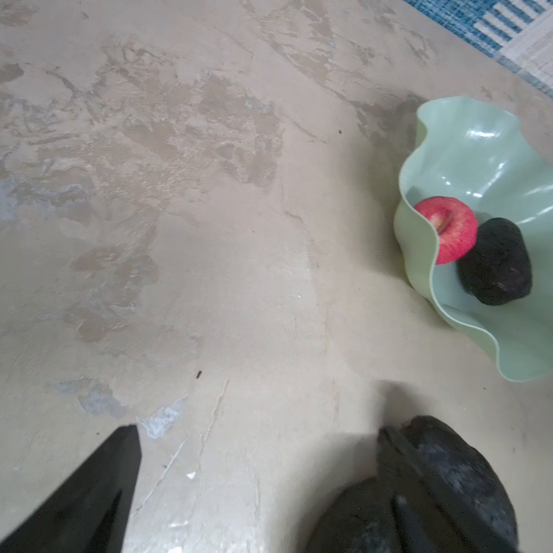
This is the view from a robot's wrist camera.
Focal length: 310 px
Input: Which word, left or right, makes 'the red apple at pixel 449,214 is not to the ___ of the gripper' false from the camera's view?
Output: Right
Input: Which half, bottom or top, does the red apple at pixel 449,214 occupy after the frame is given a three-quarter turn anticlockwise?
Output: Bottom
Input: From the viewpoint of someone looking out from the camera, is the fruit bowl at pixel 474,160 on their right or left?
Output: Right
